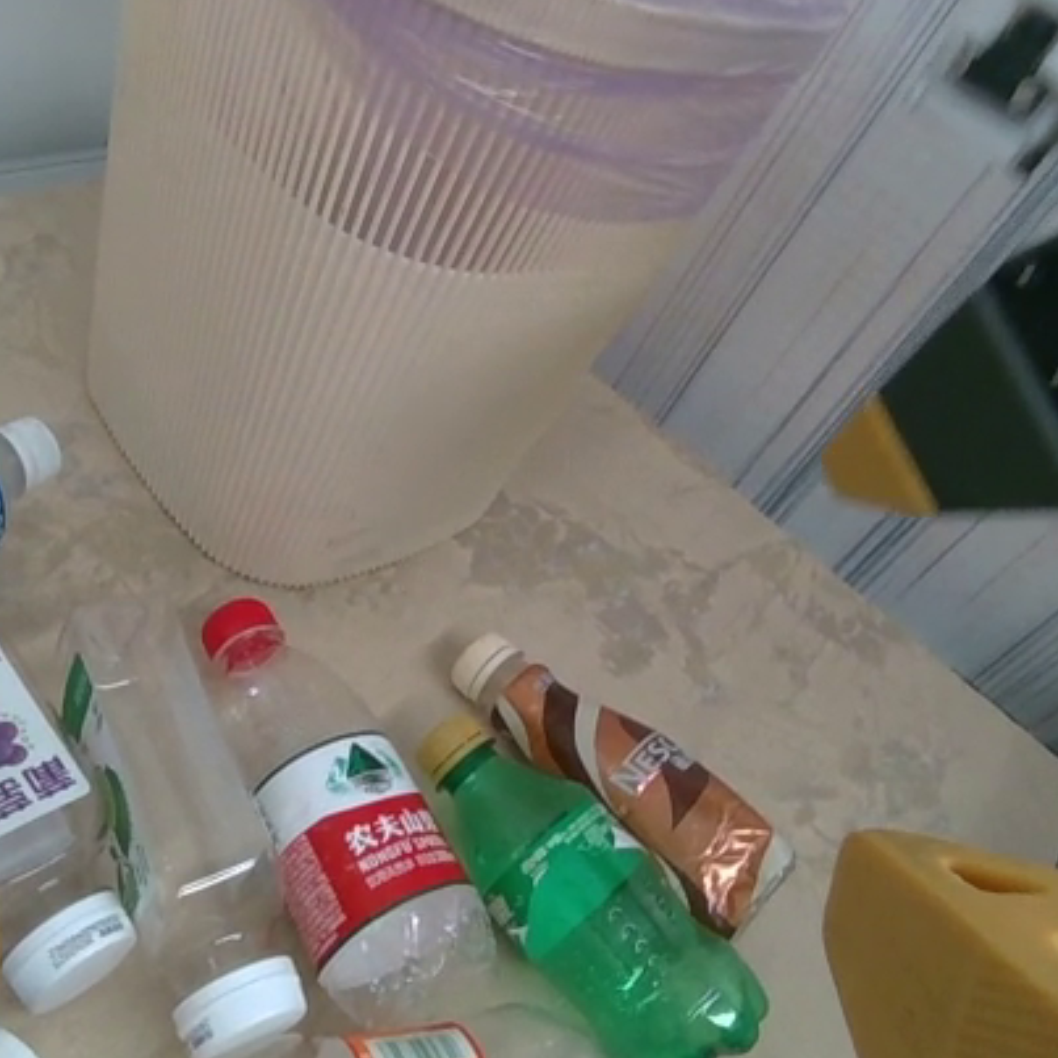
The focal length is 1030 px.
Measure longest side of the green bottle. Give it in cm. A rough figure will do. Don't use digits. Sixteen centimetres
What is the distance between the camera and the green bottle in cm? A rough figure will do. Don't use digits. Thirty-eight centimetres
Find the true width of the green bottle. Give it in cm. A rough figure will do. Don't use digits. Six centimetres
